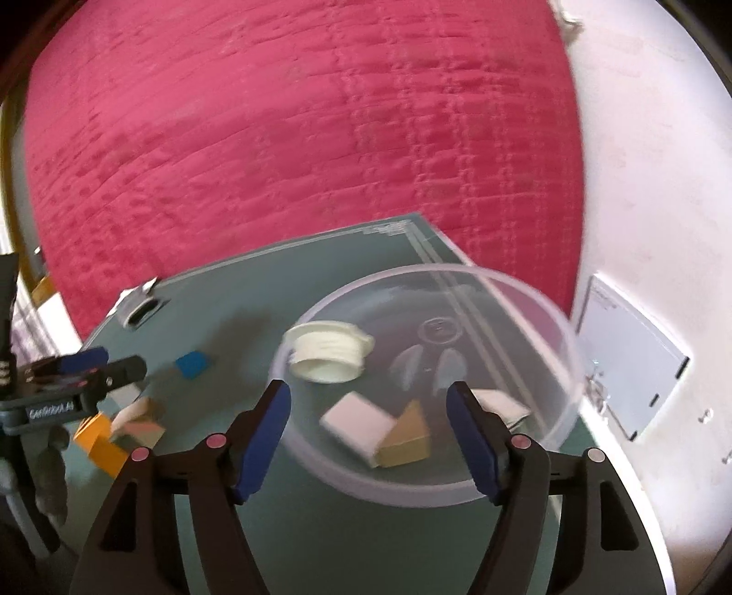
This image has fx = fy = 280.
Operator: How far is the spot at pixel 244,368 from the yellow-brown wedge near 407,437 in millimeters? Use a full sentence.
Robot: distance from the spot at pixel 244,368 to the yellow-brown wedge near 407,437 is roughly 184 millimetres
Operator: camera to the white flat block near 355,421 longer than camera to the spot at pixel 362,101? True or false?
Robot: false
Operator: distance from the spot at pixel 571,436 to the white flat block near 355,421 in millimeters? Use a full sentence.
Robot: The spot at pixel 571,436 and the white flat block near 355,421 sit about 143 millimetres from each other.
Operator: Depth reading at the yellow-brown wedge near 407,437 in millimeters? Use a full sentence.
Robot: In camera coordinates, the yellow-brown wedge near 407,437 has a depth of 139 millimetres.
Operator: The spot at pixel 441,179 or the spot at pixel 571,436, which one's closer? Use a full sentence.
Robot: Of the spot at pixel 571,436 and the spot at pixel 441,179, the one in front from the camera's view is the spot at pixel 571,436.
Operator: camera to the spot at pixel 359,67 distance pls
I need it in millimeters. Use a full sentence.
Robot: The spot at pixel 359,67 lies at roughly 398 millimetres from the camera.
